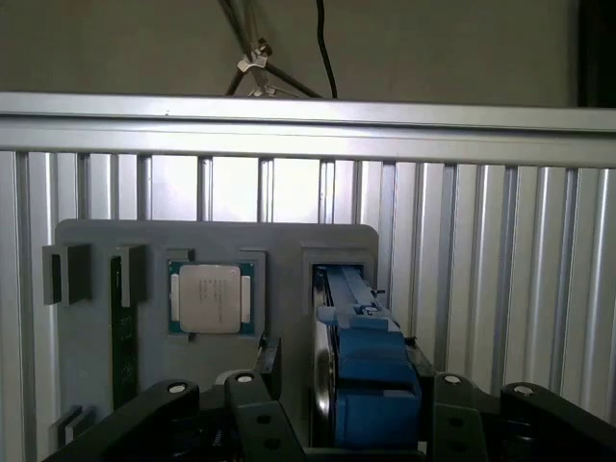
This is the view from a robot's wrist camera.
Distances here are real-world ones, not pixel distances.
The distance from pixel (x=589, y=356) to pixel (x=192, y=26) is 113.7 cm.
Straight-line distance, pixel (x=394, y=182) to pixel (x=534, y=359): 15.2 cm.
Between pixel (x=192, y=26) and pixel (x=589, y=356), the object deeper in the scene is pixel (x=192, y=26).
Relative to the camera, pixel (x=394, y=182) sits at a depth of 24.8 cm.
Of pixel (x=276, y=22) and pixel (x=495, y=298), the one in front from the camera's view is pixel (x=495, y=298).
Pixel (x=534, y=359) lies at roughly 25.4 cm from the camera.
